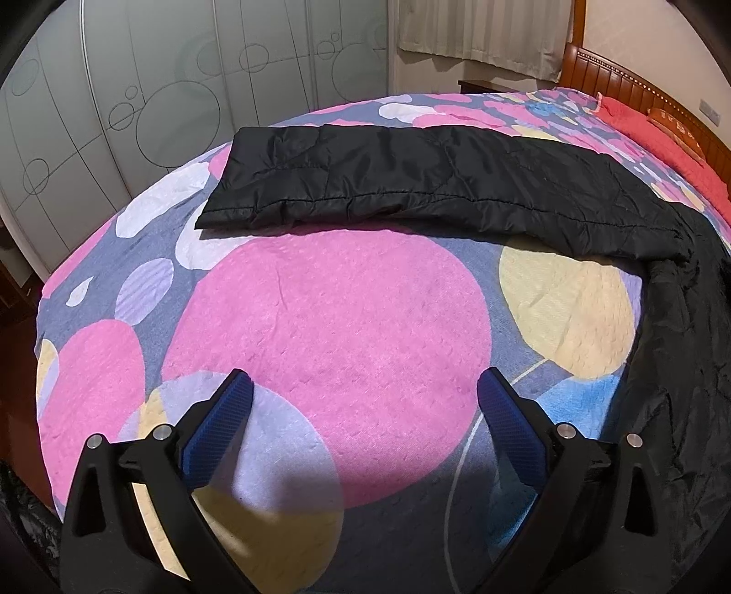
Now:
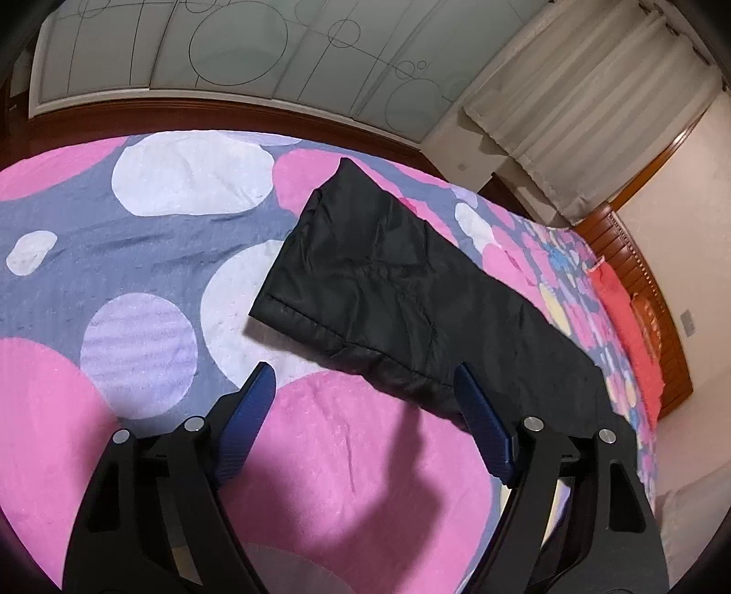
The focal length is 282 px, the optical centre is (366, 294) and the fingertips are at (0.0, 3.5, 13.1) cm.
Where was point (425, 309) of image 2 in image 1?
[321, 165]
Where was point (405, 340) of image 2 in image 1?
[303, 187]
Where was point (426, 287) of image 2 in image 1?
[322, 154]
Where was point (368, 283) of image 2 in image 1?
[273, 176]
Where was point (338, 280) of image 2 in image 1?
[251, 185]
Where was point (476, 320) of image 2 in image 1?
[383, 153]
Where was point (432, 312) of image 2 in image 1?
[329, 164]
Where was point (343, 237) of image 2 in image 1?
[250, 164]
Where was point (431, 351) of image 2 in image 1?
[330, 184]
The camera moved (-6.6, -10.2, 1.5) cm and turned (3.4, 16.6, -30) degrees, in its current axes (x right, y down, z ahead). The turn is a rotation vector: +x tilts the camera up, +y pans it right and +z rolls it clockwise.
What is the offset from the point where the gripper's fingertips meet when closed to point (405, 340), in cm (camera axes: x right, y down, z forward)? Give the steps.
In image 1: (303, 187)
Lens distortion: small
Corrected for the turn = (303, 187) rotated by (-3.4, -16.6, 30) degrees = (280, 158)
Parallax in y = 158 − 340 = -182 px
Pixels from centre = 158 − 294 = -136 px
Depth = (focal length × move down − pixels from centre × move ahead) ÷ parallax = (282 × (-10.2) − (-136) × 1.5) ÷ (-182) = (-2876.4 − (-204)) ÷ (-182) = -2672.4 ÷ (-182) = 14.7 cm
Right of the camera = (x − centre x) × depth ÷ focal length = (405 − 366) × 14.7 ÷ 282 = 2.0 cm
Down from the camera = (y − centre y) × depth ÷ focal length = (340 − 294) × 14.7 ÷ 282 = 2.4 cm
Offset = (right, down, depth) − fingertips = (2.0, 2.4, 14.7) − (0.0, 3.5, 13.1) = (2.0, -1.1, 1.6) cm
Between the fingers? no
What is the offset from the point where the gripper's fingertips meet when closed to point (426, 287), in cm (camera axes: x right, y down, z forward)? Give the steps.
In image 1: (322, 154)
Lens distortion: too large to triangulate
Depth ≈ 16.8 cm
Right of the camera = (x − centre x) × depth ÷ focal length = (426 − 366) × 16.8 ÷ 282 = 3.6 cm
Down from the camera = (y − centre y) × depth ÷ focal length = (287 − 294) × 16.8 ÷ 282 = -0.4 cm
Offset = (right, down, depth) − fingertips = (3.6, -0.4, 16.8) − (0.0, 3.5, 13.1) = (3.6, -3.9, 3.7) cm
Between the fingers? no
